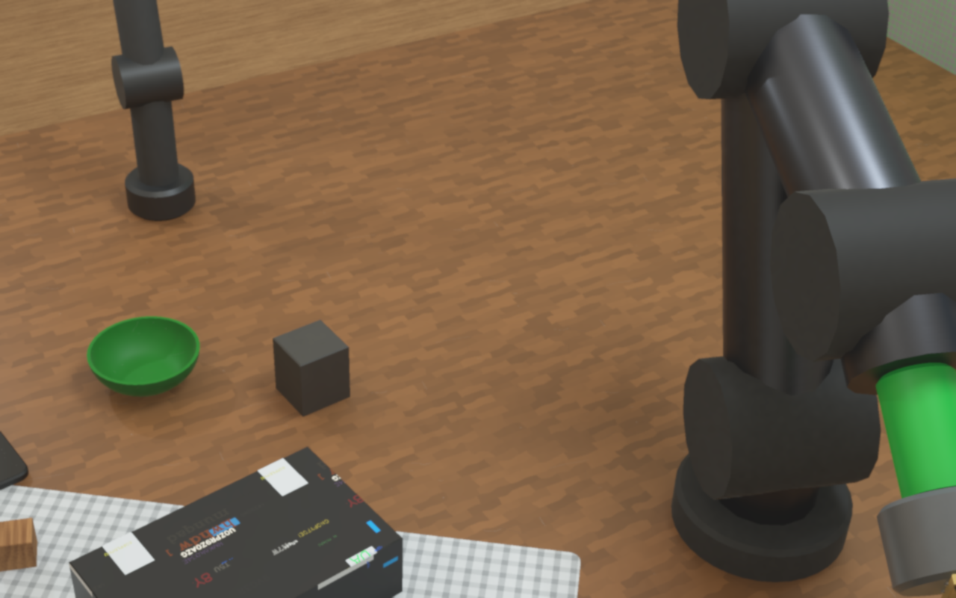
[INFO] the surface at (x=777, y=579) or the bowl @ (x=143, y=355) nearer camera: the surface at (x=777, y=579)
[INFO] 3D distance between the bowl @ (x=143, y=355) and the surface at (x=310, y=548): 33.6 cm
[INFO] the surface at (x=833, y=28) depth estimate: 95.5 cm
[INFO] the block @ (x=311, y=368) distance to camera: 119.8 cm
[INFO] depth of the surface at (x=139, y=214): 145.7 cm
[INFO] the surface at (x=193, y=569) z-depth: 100.2 cm
[INFO] the surface at (x=310, y=548) depth from viewpoint: 102.2 cm
